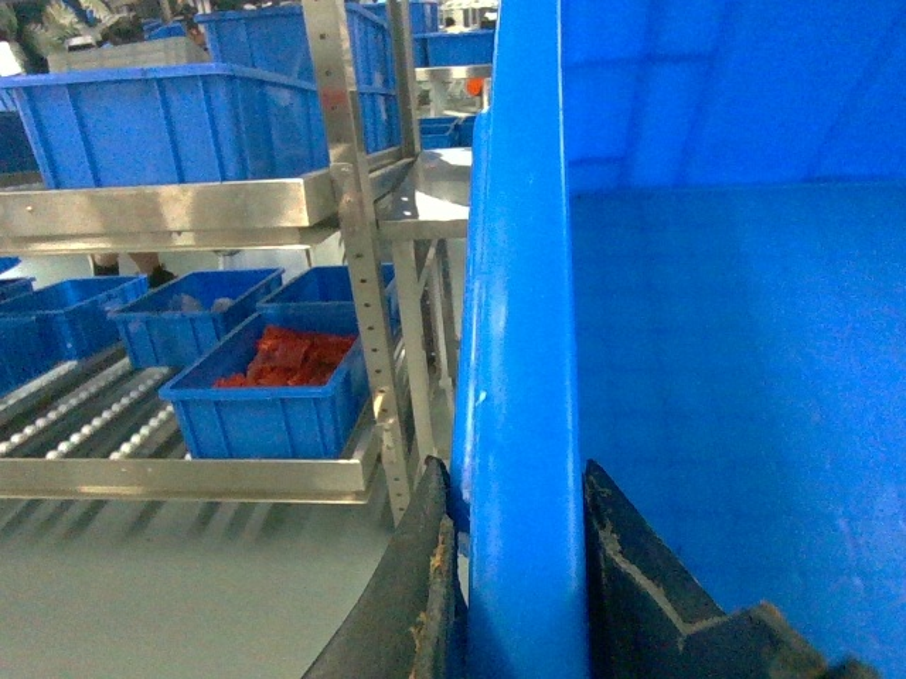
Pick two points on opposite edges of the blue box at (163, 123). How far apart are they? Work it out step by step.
True size ≈ 16.0 cm
Edge pixels: (161, 68), (167, 183)
Size in the image = √((167 - 161)² + (183 - 68)²) = 115 px
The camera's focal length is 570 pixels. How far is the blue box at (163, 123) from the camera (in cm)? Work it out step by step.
Distance from the camera = focal length · true size / size in the image = 570 · 16.0 / 115 = 79.3 cm
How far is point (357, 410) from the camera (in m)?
1.247
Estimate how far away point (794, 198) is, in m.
0.289
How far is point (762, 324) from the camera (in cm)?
26.1
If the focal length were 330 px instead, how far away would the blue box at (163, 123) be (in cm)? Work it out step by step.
Distance from the camera = focal length · true size / size in the image = 330 · 16.0 / 115 = 45.9 cm
